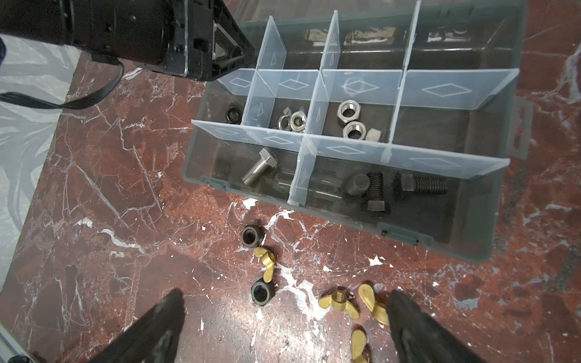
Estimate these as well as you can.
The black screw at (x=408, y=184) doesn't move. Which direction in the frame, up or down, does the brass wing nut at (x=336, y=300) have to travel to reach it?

up

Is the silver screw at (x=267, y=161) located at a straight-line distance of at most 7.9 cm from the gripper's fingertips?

No.

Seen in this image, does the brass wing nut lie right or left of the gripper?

right

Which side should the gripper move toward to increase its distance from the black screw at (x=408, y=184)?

left

